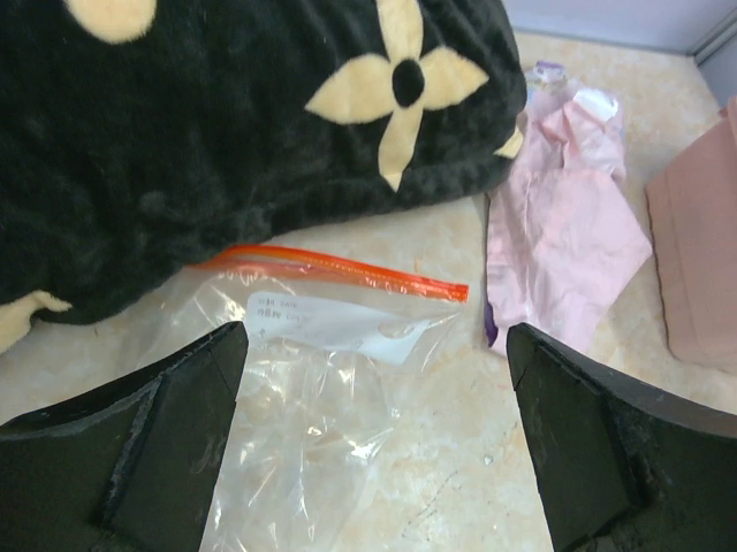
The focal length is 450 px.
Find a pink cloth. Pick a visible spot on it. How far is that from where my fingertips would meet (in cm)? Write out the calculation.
Where the fingertips would meet: pixel (377, 334), depth ≈ 14.9 cm
Pink cloth: pixel (569, 244), depth ≈ 44.1 cm
Ahead = object depth - fingertip depth = 44.1 - 14.9 = 29.2 cm
Right of the fingertips ≈ 19.1 cm
Down from the fingertips ≈ -5.1 cm
Distance = √(ahead² + right² + down²) = √(29.2² + 19.1² + (-5.1)²) = 35.3 cm
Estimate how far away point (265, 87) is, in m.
0.267
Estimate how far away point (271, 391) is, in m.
0.358
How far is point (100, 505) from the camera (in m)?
0.073
